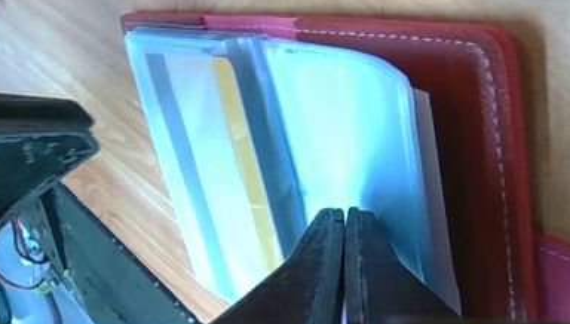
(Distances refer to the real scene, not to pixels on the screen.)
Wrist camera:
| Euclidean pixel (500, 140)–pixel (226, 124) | 8.2 cm |
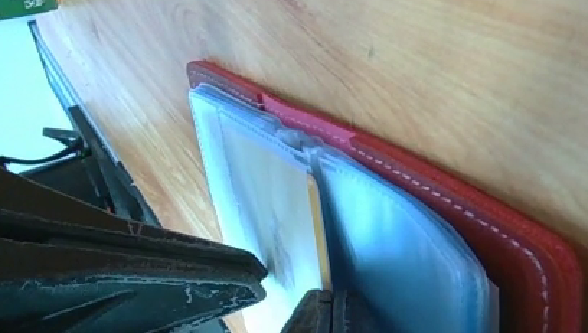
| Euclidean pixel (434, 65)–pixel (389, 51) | 1.2 cm |
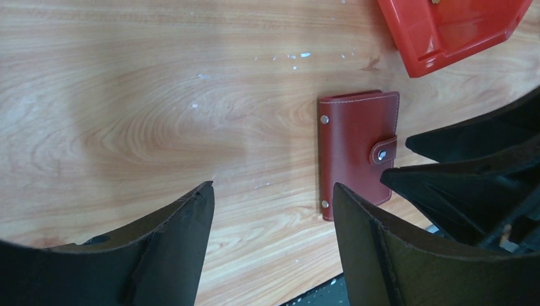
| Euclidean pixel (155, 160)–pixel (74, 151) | 4.0 cm |
